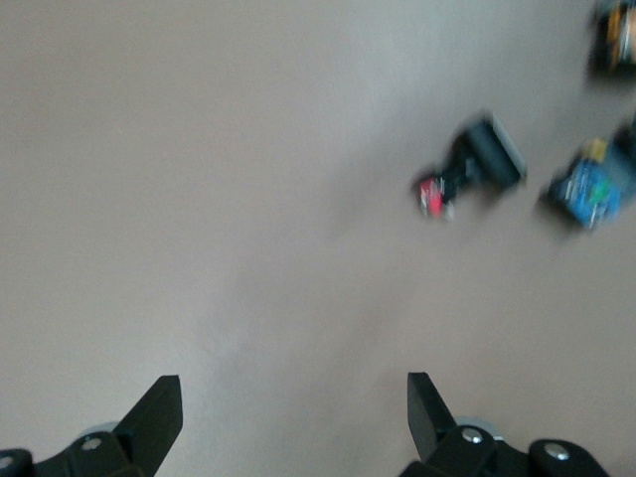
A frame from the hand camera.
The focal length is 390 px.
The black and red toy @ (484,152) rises 3 cm from the table.
